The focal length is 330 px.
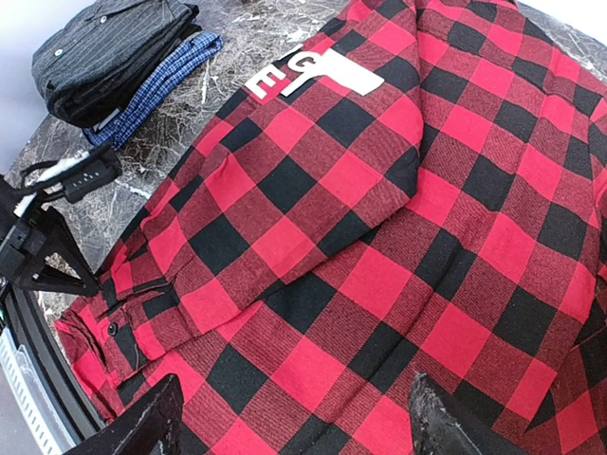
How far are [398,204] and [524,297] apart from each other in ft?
0.393

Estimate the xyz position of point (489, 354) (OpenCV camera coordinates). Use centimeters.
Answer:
(13.4, 8.7, 18.5)

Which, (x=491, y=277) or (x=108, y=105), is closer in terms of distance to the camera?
(x=491, y=277)

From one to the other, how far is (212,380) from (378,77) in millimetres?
288

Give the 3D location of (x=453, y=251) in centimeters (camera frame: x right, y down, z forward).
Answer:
(11.5, 1.7, 21.7)

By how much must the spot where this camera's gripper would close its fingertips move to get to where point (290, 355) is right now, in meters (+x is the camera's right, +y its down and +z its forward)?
(-0.003, 0.038, 0.124)

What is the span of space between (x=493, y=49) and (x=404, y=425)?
1.205ft

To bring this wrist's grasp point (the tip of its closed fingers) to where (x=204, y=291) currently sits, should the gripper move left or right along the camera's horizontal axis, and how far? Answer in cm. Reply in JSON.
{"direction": "left", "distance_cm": 7.1}

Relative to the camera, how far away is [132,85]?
1.115ft

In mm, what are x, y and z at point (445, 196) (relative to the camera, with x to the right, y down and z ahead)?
(117, -25, 234)

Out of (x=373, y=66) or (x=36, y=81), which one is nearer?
(x=373, y=66)

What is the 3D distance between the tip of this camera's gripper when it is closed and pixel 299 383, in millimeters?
127

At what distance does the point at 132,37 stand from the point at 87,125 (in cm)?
12.1

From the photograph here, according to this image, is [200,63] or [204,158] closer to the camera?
[204,158]

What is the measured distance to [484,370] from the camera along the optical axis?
18.1cm

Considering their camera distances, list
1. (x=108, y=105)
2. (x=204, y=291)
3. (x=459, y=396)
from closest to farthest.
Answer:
(x=459, y=396), (x=204, y=291), (x=108, y=105)

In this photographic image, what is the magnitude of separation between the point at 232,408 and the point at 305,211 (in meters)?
0.158

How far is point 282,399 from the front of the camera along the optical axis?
8.07 inches

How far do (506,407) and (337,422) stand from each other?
0.389 ft

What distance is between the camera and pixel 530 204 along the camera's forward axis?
0.215 m

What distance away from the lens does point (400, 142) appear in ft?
0.779

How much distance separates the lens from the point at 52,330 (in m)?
0.289

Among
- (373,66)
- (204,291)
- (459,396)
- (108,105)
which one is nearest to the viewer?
(459,396)

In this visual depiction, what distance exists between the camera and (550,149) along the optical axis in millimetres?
226

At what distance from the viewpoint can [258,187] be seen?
0.262 meters

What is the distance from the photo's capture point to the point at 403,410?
0.185 meters

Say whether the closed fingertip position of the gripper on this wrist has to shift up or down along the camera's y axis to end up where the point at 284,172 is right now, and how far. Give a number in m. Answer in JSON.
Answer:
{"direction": "up", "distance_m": 0.097}
